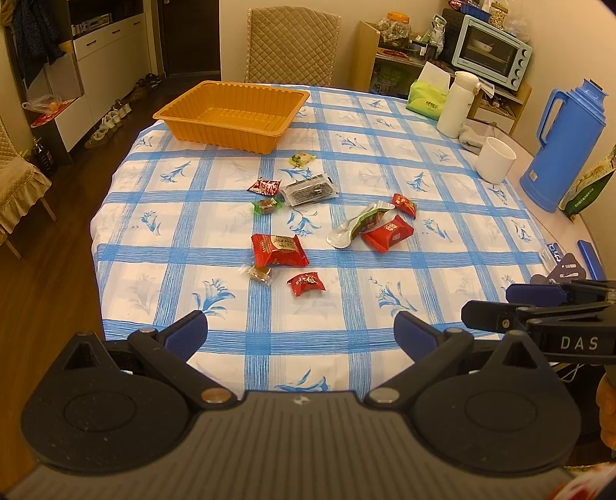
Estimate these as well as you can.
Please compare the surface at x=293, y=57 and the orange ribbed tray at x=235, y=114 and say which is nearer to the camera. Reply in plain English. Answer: Of the surface at x=293, y=57 and the orange ribbed tray at x=235, y=114, the lower depth value goes to the orange ribbed tray at x=235, y=114.
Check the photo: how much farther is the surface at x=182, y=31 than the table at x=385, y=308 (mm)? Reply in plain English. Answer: Seen from the camera, the surface at x=182, y=31 lies further off than the table at x=385, y=308 by about 1977 millimeters.
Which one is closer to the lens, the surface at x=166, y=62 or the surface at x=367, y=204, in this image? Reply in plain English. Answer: Of the surface at x=367, y=204 and the surface at x=166, y=62, the one nearer the lens is the surface at x=367, y=204.
